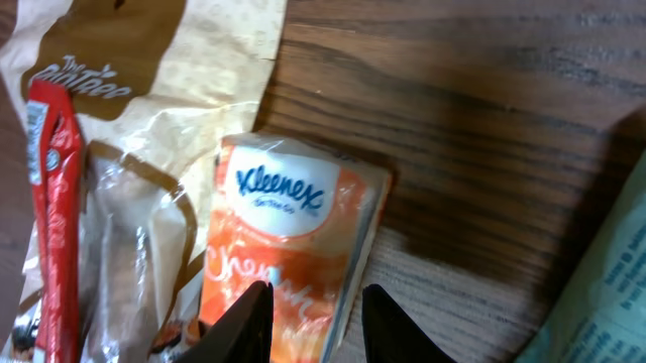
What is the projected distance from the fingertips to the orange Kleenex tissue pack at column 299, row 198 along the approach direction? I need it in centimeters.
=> approximately 0.9 cm
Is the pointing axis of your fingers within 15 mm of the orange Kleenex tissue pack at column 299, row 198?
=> no
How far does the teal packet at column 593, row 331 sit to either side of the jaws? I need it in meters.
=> right: 0.059 m
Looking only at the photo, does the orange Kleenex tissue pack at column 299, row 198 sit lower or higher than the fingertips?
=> higher
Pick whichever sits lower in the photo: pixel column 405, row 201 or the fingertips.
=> the fingertips
